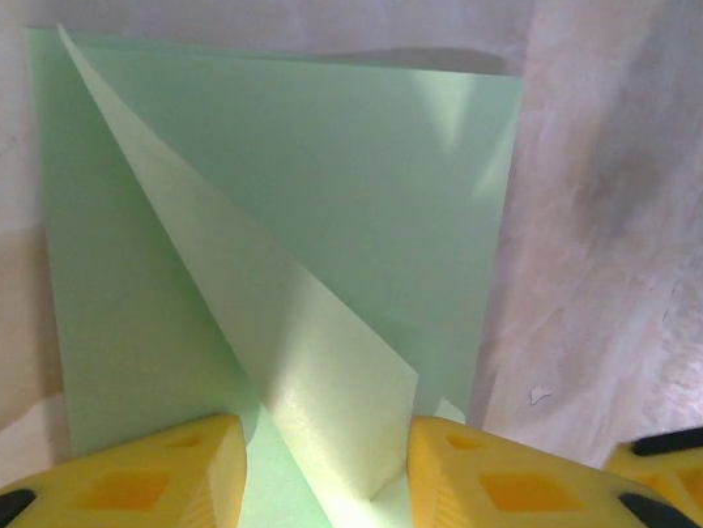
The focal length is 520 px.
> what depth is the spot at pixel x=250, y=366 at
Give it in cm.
The camera depth at the spot at pixel x=250, y=366 is 8.6 cm.
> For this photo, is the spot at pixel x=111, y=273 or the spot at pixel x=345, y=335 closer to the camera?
Of the spot at pixel x=111, y=273 and the spot at pixel x=345, y=335, the lower depth value goes to the spot at pixel x=111, y=273.
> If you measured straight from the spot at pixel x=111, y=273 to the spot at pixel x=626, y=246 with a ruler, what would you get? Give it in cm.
The real-world distance between the spot at pixel x=111, y=273 and the spot at pixel x=626, y=246 is approximately 18.5 cm.
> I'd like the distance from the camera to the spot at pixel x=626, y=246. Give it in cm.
The distance between the lens and the spot at pixel x=626, y=246 is 19.6 cm.
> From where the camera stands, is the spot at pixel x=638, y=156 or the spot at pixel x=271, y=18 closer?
Between the spot at pixel x=638, y=156 and the spot at pixel x=271, y=18, the lens is nearest to the spot at pixel x=271, y=18.
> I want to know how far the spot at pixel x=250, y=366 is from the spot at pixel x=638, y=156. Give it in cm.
Straight-line distance, the spot at pixel x=250, y=366 to the spot at pixel x=638, y=156: 15.9 cm.
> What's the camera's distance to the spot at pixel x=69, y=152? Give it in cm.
The spot at pixel x=69, y=152 is at a depth of 6.2 cm.
